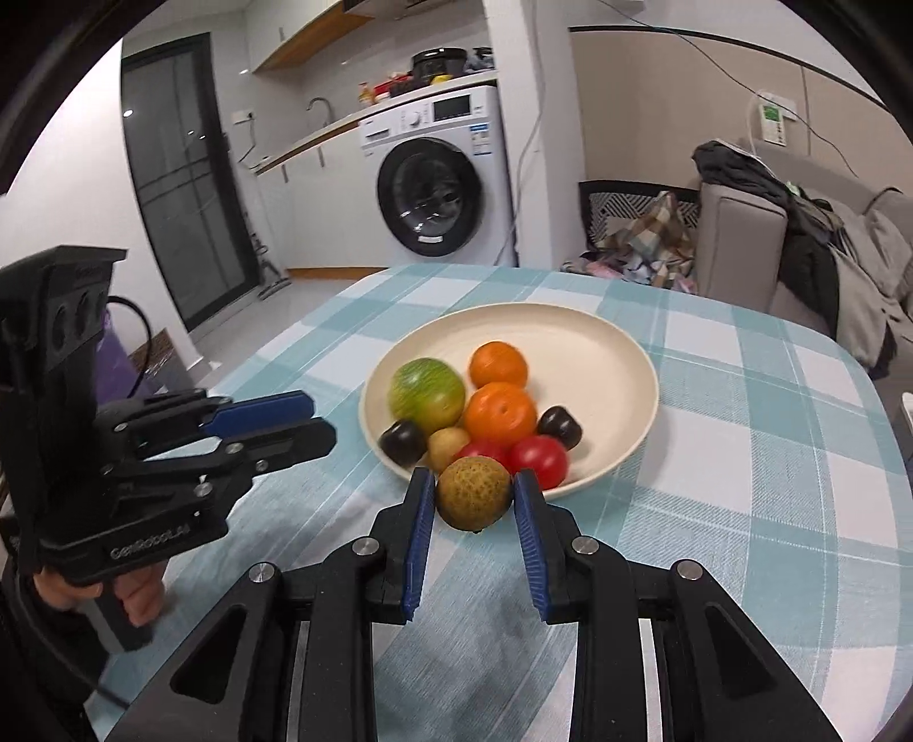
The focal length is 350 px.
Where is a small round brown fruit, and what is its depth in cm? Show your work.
Pixel: (474, 491)
Endpoints: (473, 456), (473, 532)
Size in the image = 532 - 456 = 76 px
Real size ≈ 2.7 cm
Distance from the camera = focal length * real size / size in the image = 350 * 2.7 / 76 = 12.4 cm
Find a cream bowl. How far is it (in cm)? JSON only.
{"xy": [622, 366], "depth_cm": 24.5}
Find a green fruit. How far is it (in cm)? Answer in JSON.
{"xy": [425, 388], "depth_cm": 20.4}
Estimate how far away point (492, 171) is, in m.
1.091
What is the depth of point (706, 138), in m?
1.115
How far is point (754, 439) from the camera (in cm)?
18.7
